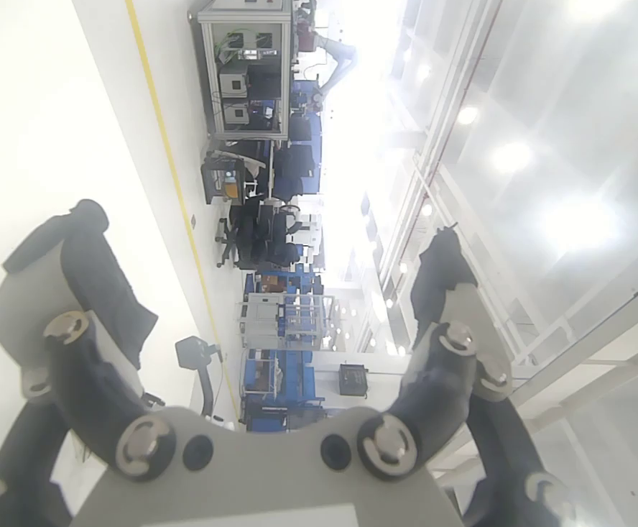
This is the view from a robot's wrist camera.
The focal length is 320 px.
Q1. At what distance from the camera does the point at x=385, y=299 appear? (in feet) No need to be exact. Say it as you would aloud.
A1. twenty-nine feet

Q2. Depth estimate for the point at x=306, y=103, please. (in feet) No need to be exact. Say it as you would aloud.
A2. twelve feet

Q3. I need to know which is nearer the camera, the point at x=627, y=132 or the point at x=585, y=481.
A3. the point at x=627, y=132

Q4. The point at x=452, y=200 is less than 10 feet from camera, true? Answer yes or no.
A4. no

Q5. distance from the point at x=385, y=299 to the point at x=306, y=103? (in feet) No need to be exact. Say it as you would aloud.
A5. twenty-one feet

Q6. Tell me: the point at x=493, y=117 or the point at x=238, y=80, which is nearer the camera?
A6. the point at x=238, y=80

